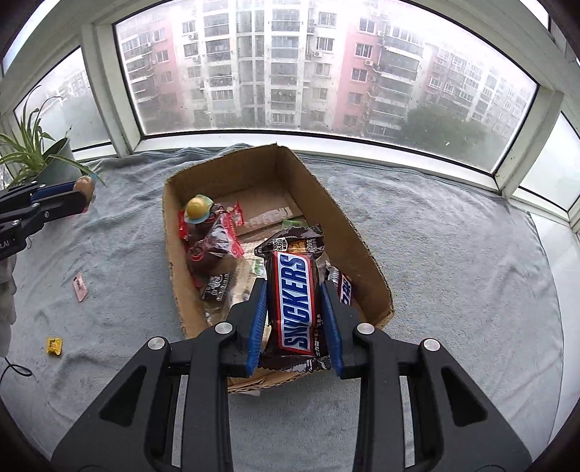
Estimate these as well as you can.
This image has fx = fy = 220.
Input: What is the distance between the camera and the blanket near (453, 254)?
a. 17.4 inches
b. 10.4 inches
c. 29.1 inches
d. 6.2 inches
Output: b
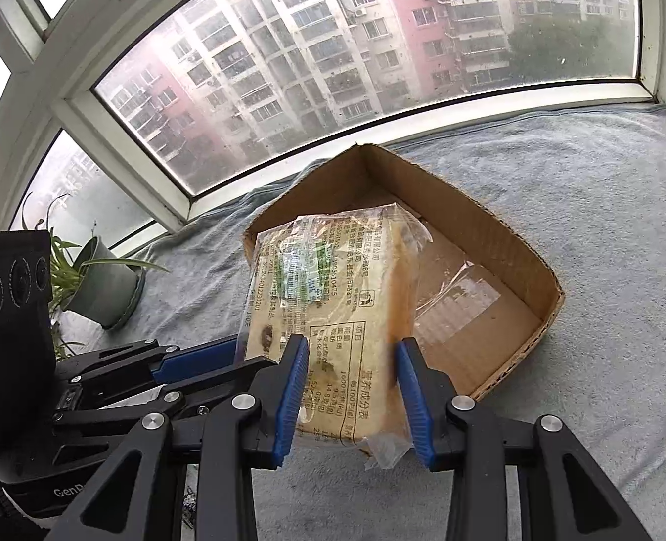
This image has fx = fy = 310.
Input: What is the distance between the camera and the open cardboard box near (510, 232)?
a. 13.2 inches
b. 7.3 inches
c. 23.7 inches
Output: b
